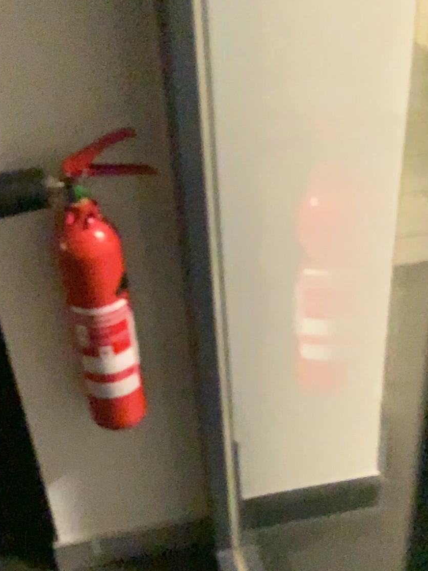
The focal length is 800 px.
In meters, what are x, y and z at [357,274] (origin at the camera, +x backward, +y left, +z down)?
(-1.46, -0.26, -0.02)

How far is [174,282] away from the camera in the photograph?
4.48 feet

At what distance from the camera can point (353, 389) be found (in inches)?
63.3

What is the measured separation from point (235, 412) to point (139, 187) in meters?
0.47

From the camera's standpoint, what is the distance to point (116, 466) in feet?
5.11

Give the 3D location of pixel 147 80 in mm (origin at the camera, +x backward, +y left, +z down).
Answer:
(-1168, 96, -295)

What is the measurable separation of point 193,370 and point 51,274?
0.34m

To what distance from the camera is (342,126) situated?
1.29m

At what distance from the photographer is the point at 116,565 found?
1671 millimetres

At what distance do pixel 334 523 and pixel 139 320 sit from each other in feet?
2.40

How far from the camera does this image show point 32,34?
1.10 m

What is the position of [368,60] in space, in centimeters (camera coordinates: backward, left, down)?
(-124, -23, -34)

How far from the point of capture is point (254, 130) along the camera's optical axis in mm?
1259

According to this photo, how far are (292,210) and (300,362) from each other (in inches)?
12.7

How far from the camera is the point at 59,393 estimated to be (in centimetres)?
143

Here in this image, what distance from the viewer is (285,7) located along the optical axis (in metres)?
1.17

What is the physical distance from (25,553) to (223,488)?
51 cm
